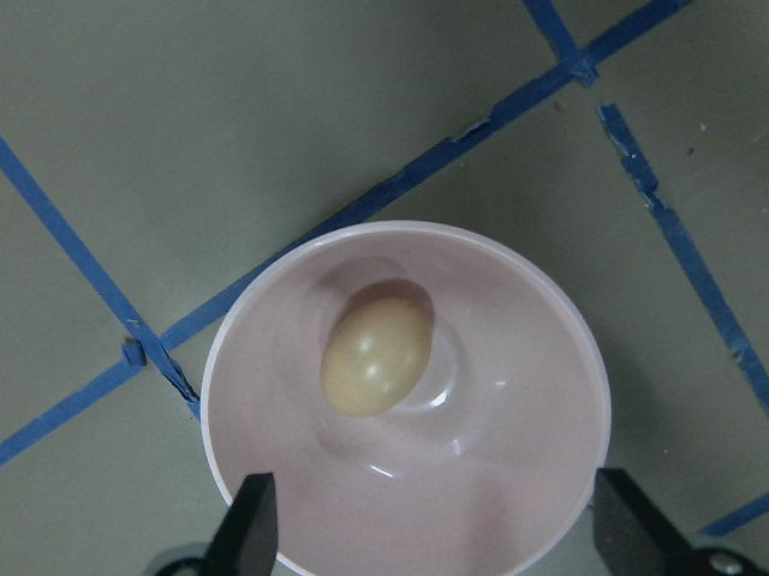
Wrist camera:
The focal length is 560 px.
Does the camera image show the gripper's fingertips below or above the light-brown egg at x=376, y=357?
Below.
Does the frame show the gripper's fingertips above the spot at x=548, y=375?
No.
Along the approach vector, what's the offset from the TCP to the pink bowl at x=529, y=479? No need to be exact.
~7 cm.
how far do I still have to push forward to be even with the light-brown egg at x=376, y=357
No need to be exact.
~7 cm.
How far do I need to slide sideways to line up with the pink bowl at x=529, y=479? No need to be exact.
Right: 5 cm.
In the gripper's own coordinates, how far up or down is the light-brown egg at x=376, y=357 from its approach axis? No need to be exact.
Up: 2 cm.
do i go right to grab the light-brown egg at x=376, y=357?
No.
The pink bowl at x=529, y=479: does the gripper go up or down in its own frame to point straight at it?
Down.
